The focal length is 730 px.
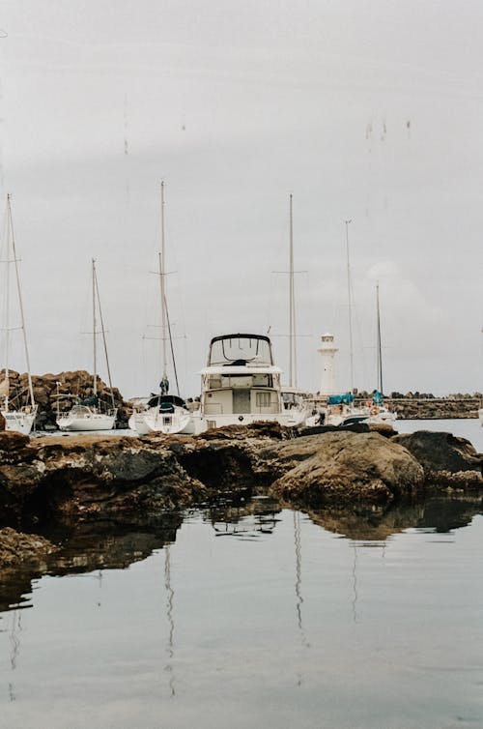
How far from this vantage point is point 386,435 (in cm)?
2727

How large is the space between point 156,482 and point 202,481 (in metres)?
5.82

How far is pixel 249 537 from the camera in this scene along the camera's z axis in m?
12.5

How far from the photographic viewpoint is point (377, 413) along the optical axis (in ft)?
246

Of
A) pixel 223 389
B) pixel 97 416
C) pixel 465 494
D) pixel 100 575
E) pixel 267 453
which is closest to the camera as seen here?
pixel 100 575

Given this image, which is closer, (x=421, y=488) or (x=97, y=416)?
(x=421, y=488)

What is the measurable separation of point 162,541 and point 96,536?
130 cm

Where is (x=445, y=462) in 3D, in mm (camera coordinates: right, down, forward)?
(5744, 2757, 20531)

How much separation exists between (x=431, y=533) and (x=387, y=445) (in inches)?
205

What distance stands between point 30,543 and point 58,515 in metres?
3.89

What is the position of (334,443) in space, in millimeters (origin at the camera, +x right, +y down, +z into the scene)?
(2365, 1998, 18531)

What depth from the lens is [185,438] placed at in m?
23.1

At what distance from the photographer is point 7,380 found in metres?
55.2

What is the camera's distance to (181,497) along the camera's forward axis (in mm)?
16750

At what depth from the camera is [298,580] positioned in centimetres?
905

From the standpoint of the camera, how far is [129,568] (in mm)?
9938

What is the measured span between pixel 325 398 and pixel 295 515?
200ft

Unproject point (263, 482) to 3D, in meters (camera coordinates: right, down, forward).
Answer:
(0.68, 3.70, 22.84)

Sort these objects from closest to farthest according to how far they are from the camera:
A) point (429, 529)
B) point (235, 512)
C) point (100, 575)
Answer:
point (100, 575) < point (429, 529) < point (235, 512)

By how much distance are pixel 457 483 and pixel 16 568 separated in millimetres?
13581

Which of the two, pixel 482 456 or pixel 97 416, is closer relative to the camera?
pixel 482 456

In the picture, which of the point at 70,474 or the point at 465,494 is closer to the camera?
the point at 70,474

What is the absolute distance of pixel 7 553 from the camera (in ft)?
33.0
